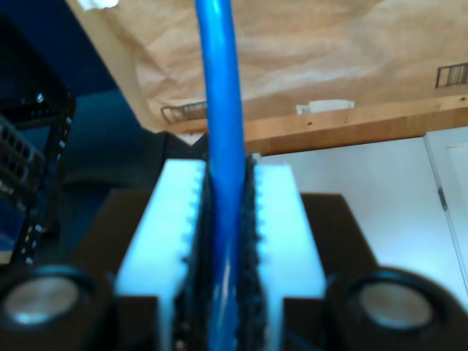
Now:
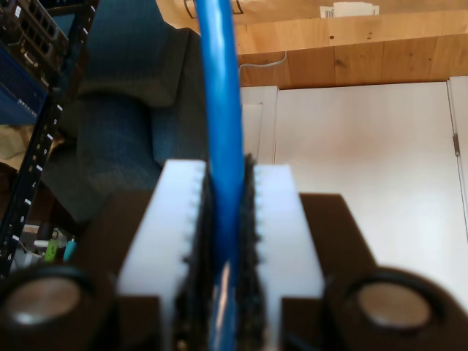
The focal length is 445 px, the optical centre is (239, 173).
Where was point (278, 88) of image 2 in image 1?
[261, 155]
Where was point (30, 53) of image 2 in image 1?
[5, 181]
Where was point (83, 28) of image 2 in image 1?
[60, 141]
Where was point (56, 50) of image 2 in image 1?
[32, 172]
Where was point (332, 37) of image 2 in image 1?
[310, 123]
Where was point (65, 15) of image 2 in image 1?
[39, 128]
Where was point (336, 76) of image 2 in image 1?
[315, 139]
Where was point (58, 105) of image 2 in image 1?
[36, 226]
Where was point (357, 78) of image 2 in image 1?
[336, 140]
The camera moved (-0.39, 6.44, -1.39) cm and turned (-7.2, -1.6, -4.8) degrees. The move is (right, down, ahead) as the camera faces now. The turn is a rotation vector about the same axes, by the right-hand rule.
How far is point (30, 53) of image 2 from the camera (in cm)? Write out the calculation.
In image 1: (5, 181)
Lens distortion: small
Without the rotation = (5, 181) rotated by (7.2, 1.6, 4.8) degrees = (21, 106)
Parallax in y = 106 - 53 = 53 px
Pixels from centre = 106 - 173 = -67 px
Depth = (focal length * move down - pixels from centre * move ahead) / parallax = (445 * 6.44 - (-67) * (-1.39)) / 53 = (2865.8 - 93.13) / 53 = 2772.67 / 53 = 52.3 cm
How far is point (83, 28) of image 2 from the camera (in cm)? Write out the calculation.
In image 1: (60, 141)
Lens distortion: small
Without the rotation = (60, 141) rotated by (7.2, 1.6, 4.8) degrees = (77, 70)
Parallax in y = 70 - 28 = 42 px
Pixels from centre = 70 - 173 = -103 px
Depth = (focal length * move down - pixels from centre * move ahead) / parallax = (445 * 6.44 - (-103) * (-1.39)) / 42 = (2865.8 - 143.17) / 42 = 2722.63 / 42 = 64.8 cm
